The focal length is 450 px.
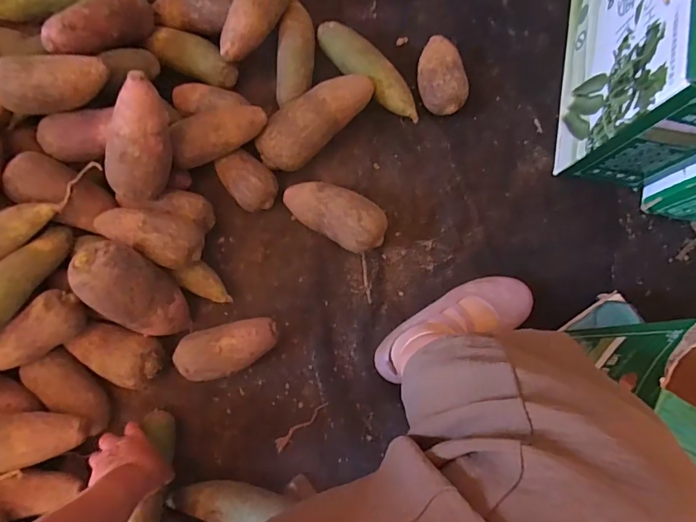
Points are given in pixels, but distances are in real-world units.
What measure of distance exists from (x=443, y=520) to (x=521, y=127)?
63.4 cm

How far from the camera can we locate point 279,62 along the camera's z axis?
0.682 metres

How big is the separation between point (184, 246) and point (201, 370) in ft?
0.544

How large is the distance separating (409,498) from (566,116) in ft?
2.070

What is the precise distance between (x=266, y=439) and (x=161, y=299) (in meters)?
0.246

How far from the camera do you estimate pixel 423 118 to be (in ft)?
2.322

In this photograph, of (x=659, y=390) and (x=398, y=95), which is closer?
(x=659, y=390)

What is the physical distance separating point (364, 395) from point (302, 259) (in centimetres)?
21.8

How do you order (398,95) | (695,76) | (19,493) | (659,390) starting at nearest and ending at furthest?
(659,390)
(695,76)
(19,493)
(398,95)

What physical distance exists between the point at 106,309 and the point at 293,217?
28.0 centimetres

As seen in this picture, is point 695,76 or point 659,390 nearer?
point 659,390

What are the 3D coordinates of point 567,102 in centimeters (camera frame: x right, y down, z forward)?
(33.6, -24.3, 68.7)

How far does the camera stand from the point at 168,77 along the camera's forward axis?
2.322ft

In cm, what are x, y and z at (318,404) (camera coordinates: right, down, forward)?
(-4.3, 20.6, 64.6)

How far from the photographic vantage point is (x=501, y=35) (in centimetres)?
71.6

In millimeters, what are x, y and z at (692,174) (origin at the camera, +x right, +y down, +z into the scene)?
(451, -113, 586)

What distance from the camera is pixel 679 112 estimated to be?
480 mm

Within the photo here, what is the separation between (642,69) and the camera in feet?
1.665

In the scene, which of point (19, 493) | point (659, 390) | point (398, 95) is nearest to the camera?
point (659, 390)

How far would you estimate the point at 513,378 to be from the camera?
0.274 meters

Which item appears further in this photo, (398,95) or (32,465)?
(398,95)

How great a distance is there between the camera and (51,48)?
0.570 meters

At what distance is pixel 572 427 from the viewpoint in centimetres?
22.1
